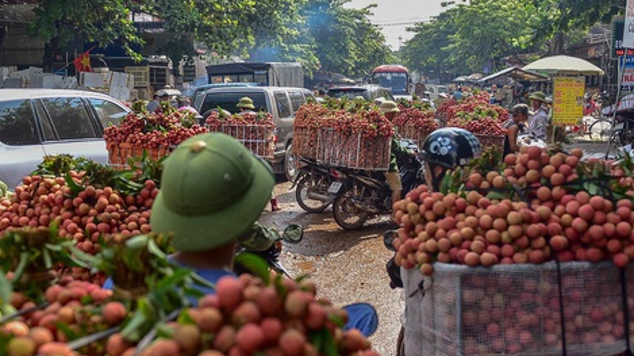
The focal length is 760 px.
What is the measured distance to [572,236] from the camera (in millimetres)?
3097

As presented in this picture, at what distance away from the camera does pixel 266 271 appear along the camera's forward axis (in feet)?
6.83

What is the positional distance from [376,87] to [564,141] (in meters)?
19.7

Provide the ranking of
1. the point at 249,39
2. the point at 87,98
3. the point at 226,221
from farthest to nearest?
the point at 249,39
the point at 87,98
the point at 226,221

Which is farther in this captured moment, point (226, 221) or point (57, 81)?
point (57, 81)

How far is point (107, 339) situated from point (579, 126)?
82.6ft

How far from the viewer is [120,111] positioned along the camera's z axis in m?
9.65

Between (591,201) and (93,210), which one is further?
(93,210)

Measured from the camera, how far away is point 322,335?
184 centimetres

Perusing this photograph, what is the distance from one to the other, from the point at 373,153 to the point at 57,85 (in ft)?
45.3

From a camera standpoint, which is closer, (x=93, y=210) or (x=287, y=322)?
(x=287, y=322)

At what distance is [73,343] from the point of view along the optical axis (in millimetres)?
1852

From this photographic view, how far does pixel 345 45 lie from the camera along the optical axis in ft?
200

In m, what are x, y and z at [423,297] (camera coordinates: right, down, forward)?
(0.45, 0.51, 3.25)

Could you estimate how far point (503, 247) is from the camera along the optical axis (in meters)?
3.08

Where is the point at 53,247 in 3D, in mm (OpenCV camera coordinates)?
(-849, 222, 2422)

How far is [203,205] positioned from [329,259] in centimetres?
646

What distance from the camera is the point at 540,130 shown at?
13.3 meters

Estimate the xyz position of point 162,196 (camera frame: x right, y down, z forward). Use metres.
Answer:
(-0.52, 0.06, 2.56)

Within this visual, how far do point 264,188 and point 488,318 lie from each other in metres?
1.09

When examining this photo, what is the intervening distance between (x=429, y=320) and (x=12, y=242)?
1694 millimetres

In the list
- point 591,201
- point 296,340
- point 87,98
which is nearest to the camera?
point 296,340

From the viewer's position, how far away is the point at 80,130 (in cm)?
879
